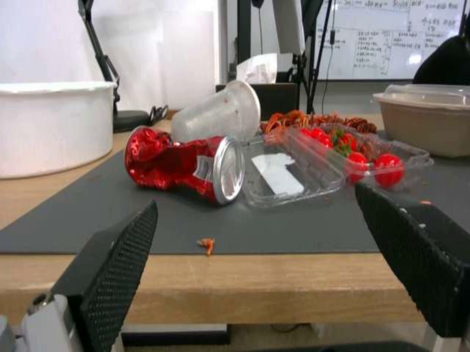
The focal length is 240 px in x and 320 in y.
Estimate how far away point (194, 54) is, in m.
0.687
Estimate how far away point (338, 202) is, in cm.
24.5
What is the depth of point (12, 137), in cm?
30.5
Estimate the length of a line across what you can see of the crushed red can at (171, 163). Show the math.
True size ≈ 14.0 cm
Edge pixels: (124, 158), (244, 172)
Size in pixels = √((244 - 124)² + (172 - 158)²) = 121 px
